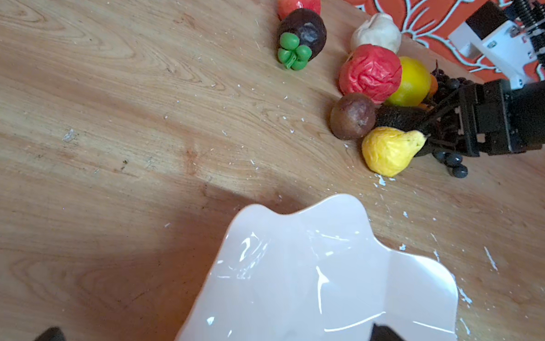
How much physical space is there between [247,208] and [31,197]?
0.506 feet

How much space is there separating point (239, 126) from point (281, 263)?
14.5 centimetres

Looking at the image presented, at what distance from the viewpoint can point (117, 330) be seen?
0.623 ft

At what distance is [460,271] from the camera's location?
0.41 metres

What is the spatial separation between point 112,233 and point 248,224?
0.339 ft

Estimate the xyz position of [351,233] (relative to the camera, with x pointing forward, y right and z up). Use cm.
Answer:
(26.9, 6.1, -4.8)

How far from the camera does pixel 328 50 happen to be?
49.4 cm

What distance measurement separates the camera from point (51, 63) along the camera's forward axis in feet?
0.80

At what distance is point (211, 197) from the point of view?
273mm

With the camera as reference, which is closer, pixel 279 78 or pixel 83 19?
pixel 83 19

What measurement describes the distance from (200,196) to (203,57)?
165 mm

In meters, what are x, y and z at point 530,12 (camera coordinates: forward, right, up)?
(0.346, 0.243, 0.143)

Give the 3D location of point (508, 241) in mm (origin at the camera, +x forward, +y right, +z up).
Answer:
(497, 318, -91)

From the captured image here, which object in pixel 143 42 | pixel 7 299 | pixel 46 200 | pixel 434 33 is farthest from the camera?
pixel 434 33

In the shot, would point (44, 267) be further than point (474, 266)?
No

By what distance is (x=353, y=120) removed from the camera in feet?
1.23

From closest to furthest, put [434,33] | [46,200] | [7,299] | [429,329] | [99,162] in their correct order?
[7,299]
[46,200]
[99,162]
[429,329]
[434,33]

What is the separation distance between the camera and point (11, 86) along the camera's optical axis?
0.22 meters

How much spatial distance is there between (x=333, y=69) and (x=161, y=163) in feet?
1.02

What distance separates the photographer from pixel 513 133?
13.60 inches

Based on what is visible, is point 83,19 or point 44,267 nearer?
point 44,267

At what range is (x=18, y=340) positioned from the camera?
159 mm

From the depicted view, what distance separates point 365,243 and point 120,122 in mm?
232
